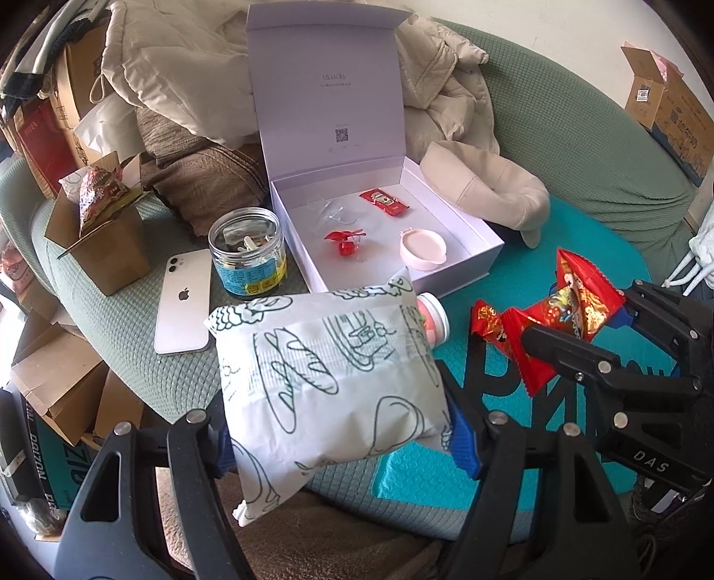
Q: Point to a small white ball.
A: The camera can't see the small white ball from here.
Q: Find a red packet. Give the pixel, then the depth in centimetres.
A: (489, 321), 25.8 centimetres
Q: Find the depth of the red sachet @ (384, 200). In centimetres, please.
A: 39.2 centimetres
